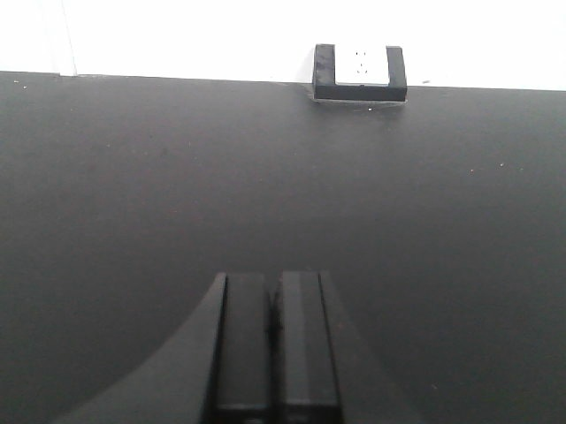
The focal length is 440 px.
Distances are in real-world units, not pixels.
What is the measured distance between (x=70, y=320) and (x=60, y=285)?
0.130 ft

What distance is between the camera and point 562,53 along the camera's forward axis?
75.1cm

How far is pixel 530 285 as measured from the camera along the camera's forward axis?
331 millimetres

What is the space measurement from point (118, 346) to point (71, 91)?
0.560 m

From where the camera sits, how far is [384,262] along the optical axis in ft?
1.166

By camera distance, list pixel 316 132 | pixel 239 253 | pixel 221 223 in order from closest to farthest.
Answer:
pixel 239 253 < pixel 221 223 < pixel 316 132

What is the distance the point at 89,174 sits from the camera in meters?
0.476

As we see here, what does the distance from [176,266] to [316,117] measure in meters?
0.374

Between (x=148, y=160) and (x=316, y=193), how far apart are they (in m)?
0.204

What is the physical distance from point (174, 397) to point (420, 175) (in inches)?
18.27

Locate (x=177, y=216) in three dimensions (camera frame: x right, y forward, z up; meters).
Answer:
(-0.089, 0.408, -0.023)

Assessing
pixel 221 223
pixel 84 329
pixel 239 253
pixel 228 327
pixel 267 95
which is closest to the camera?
pixel 228 327

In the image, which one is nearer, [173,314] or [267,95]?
[173,314]

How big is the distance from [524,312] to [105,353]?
0.921 ft

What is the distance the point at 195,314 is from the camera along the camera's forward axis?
0.322ft

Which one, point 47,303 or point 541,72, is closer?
point 47,303

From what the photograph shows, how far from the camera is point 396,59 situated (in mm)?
726

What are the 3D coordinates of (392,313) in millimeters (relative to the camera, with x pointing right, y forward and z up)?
(83, 304, -84)

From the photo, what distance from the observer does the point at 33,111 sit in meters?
0.629

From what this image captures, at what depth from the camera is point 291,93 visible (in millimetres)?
742

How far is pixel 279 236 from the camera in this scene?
1.263 ft

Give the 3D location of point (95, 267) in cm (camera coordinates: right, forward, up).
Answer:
(-13.8, 34.3, -5.9)
